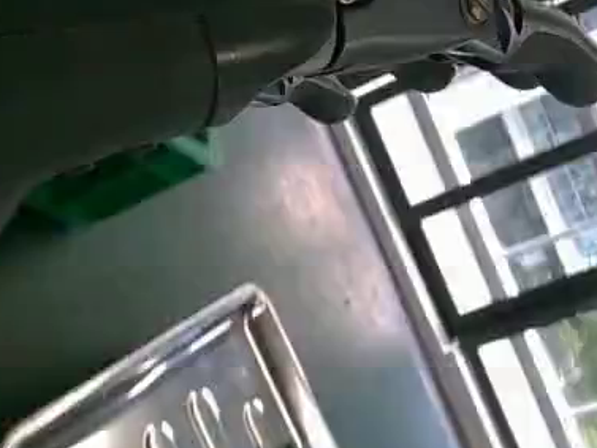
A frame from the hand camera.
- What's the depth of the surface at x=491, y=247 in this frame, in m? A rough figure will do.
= 2.77
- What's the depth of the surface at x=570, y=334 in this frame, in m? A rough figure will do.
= 2.62
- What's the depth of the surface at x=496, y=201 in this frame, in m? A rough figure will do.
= 2.76
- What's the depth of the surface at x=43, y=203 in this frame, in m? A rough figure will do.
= 0.42
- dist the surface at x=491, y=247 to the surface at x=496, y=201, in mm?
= 195
